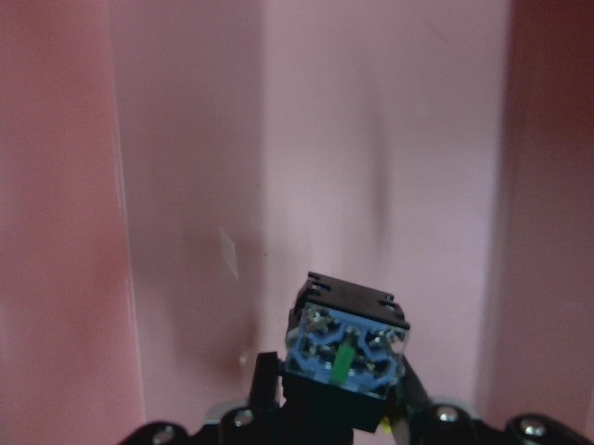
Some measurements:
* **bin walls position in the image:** 548,184
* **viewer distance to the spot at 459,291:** 8 in.
